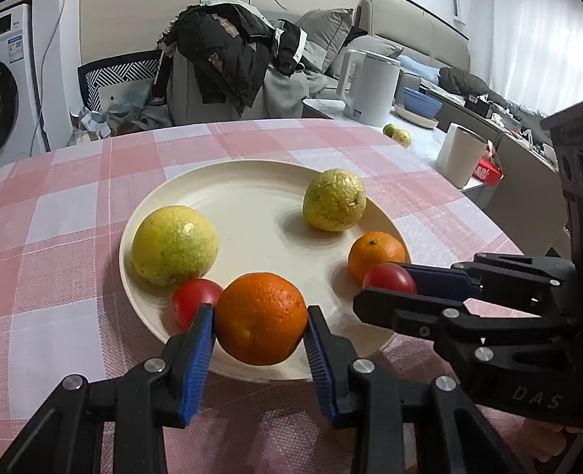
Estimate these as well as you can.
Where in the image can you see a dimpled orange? column 260, row 317
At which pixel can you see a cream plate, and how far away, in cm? column 248, row 182, 25 centimeters
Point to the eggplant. I can't find the eggplant in this picture.
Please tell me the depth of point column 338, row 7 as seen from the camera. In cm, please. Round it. 153 centimeters
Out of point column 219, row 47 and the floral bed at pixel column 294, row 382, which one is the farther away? There isn't a floral bed in this view.
